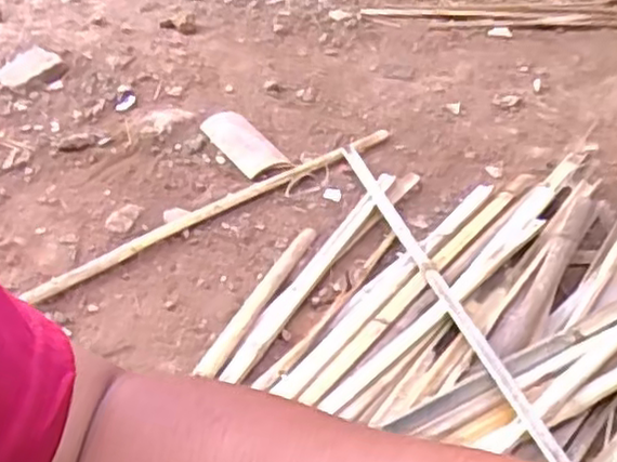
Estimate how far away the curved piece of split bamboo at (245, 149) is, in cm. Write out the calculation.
Edges: (211, 114), (270, 170)
Actual size ≈ 14.4 cm
Apparent size = √((270 − 211)² + (170 − 114)²) = 81 px
Focal length ≈ 750 px
Distance from the camera = focal length × actual size ÷ apparent size = 750 × 14.4 ÷ 81 = 133.3 cm
